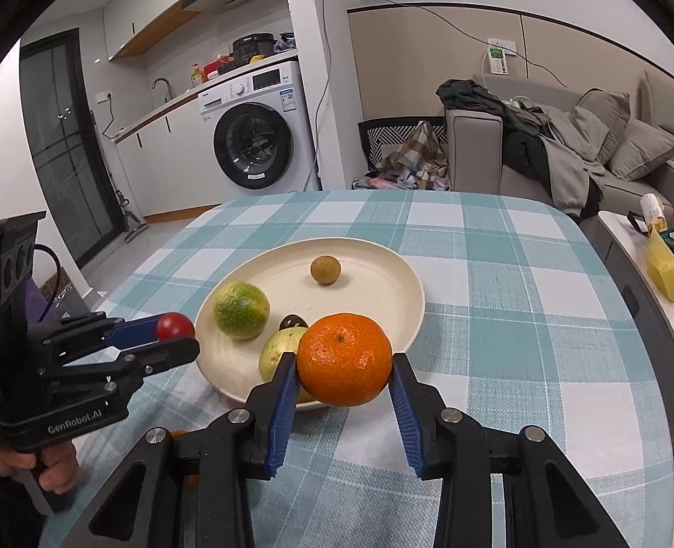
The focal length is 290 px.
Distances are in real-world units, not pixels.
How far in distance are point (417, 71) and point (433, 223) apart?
5.066ft

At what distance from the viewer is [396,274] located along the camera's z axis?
256 mm

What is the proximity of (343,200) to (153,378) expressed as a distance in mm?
381

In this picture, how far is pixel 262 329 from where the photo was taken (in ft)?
0.798

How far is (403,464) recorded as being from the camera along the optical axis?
5.36 inches

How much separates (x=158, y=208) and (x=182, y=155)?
2.115ft

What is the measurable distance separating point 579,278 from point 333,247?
0.281 m

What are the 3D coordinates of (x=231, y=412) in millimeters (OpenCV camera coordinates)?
(-33, 42, 77)

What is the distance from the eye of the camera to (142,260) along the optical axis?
5.157ft

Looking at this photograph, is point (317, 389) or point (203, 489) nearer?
point (203, 489)

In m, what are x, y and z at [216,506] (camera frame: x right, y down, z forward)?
(-0.027, 0.049, 0.042)

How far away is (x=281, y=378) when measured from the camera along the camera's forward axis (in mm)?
98

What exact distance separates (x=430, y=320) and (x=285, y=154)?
4.190 feet

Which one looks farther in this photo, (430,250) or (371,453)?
(430,250)

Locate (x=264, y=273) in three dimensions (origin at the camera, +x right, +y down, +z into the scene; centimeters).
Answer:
(-7.7, -0.1, 30.0)

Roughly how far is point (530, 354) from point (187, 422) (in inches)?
10.70

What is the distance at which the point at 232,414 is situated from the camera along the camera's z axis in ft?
0.248

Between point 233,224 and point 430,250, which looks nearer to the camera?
point 430,250

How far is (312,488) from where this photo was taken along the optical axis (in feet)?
0.431

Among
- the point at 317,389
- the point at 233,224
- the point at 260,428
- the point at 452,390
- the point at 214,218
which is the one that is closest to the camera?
the point at 260,428

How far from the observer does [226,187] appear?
1653 mm

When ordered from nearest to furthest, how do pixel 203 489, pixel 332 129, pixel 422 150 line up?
pixel 203 489
pixel 332 129
pixel 422 150

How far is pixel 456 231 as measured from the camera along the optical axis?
0.336m
